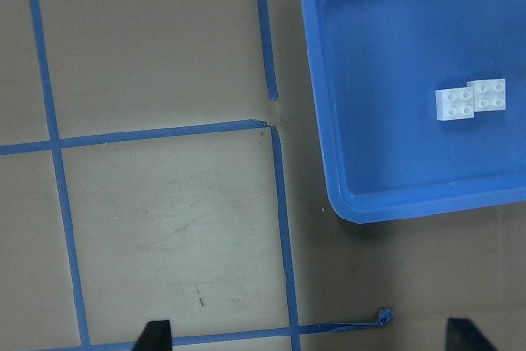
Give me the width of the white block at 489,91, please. 3.1 cm.
